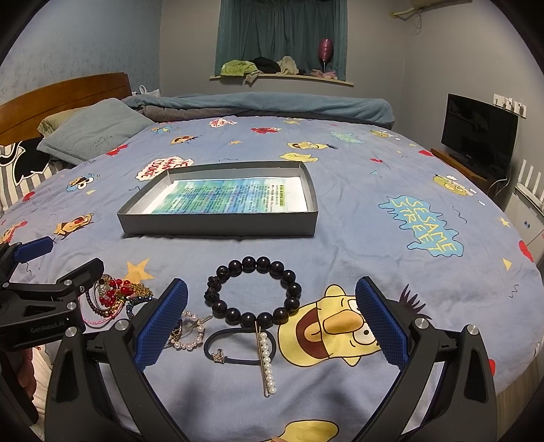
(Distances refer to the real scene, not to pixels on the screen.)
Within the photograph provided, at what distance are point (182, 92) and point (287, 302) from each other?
2664mm

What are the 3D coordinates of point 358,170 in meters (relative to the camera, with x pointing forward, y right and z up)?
(0.460, 0.215, 0.126)

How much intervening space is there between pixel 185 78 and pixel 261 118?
1674 millimetres

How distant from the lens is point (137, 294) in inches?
7.64

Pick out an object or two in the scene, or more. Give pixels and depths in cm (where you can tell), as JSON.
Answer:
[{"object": "printed sheet", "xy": [228, 197], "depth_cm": 35.9}, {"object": "grey cardboard tray", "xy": [218, 224], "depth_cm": 25.7}, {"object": "matt printed cloth bedspread", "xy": [357, 238], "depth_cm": 26.0}, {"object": "glossy black bead bracelet", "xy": [253, 294]}]

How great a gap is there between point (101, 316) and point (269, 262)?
0.709 ft

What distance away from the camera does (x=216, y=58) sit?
5.794 feet

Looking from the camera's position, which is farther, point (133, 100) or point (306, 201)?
point (133, 100)

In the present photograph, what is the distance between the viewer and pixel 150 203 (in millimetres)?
353

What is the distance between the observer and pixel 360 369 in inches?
5.38

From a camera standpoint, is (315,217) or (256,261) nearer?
(256,261)

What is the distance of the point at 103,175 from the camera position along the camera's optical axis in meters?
0.482

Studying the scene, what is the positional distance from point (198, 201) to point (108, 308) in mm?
235

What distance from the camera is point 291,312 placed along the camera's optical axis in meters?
0.183

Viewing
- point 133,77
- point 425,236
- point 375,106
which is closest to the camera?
point 425,236

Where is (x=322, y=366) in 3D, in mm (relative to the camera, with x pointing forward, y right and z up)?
(138, 44, -117)

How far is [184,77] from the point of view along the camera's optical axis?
1.879 meters

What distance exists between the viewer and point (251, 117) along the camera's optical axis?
1.097 metres
